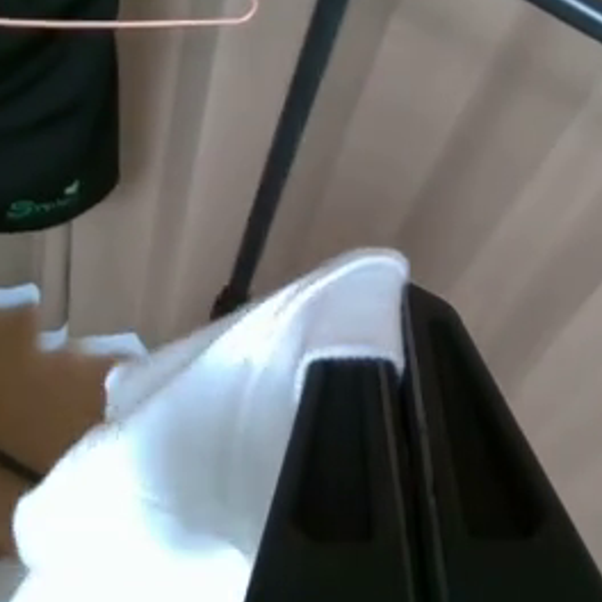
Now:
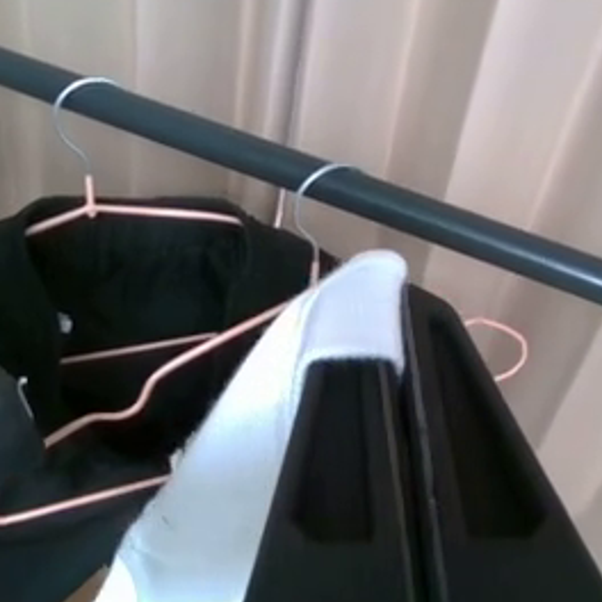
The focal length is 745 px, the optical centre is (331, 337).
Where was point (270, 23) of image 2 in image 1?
out of view
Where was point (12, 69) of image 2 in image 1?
out of view
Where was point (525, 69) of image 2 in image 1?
out of view
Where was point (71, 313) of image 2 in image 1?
out of view
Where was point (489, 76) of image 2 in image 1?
out of view
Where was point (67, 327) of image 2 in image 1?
out of view
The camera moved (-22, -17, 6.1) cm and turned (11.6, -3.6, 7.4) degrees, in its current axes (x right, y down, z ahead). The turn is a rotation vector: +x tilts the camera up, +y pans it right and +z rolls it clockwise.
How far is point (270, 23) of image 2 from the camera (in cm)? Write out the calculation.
Match in image 1: out of view, so can't triangulate
Depth by eye ≈ 80.9 cm
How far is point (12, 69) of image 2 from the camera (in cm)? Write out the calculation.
Match in image 1: out of view, so can't triangulate
Depth by eye ≈ 47.3 cm
